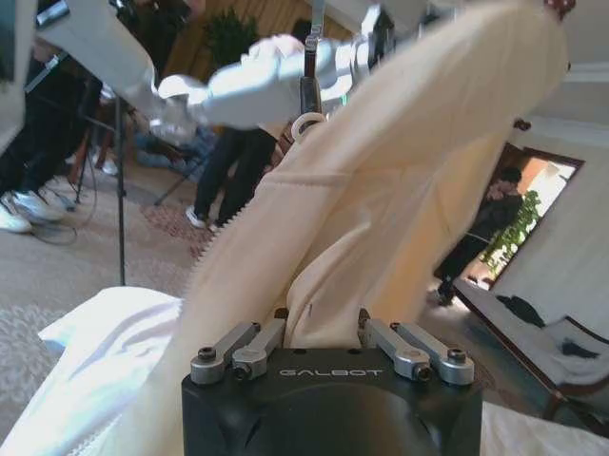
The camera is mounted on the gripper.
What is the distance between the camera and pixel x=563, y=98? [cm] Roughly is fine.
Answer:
377 centimeters
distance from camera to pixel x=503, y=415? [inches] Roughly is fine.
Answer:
43 inches
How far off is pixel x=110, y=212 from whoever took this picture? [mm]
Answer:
2398 millimeters
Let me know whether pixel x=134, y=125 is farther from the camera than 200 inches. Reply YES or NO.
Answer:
NO
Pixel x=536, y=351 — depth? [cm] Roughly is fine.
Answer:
296 centimeters
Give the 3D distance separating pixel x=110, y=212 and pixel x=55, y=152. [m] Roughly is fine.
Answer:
0.65 meters
